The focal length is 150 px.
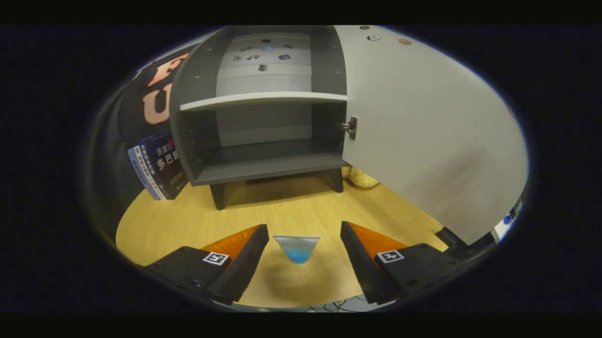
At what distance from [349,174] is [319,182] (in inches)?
3.91

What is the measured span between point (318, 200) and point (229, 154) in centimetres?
31.5

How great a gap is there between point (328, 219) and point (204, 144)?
1.312 feet

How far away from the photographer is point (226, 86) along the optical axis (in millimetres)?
419

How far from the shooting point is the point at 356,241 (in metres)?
0.103

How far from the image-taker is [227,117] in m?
0.465

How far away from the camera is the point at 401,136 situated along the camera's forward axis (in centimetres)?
20.6

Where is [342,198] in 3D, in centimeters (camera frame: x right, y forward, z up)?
(10.2, 39.9, -7.1)

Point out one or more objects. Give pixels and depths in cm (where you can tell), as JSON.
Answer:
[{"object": "table", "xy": [155, 225]}, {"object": "cabinet", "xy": [188, 122], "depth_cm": 26.0}, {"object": "cup", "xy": [297, 249]}, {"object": "shelf", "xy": [263, 99]}]

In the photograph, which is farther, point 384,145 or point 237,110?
point 237,110

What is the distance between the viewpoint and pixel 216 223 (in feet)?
0.991

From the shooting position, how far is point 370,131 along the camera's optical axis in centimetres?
27.2

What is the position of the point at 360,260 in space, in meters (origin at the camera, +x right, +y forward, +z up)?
(0.038, 0.083, -0.066)

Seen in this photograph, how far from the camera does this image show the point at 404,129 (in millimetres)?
197

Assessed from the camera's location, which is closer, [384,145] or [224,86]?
[384,145]

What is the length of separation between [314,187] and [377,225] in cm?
22.0

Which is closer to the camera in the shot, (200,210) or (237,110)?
(200,210)

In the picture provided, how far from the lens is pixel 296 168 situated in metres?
0.349
